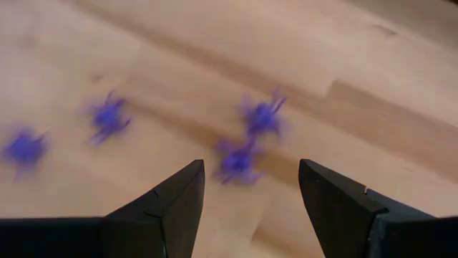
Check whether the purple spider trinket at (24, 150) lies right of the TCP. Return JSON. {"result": false}
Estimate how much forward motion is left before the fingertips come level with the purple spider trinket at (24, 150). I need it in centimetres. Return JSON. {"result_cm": 3.4}
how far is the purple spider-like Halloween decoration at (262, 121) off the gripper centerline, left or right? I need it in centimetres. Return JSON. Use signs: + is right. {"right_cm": 0.7}
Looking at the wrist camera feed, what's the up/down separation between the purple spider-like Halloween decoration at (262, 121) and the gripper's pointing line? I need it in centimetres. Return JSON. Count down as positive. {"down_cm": -1.0}
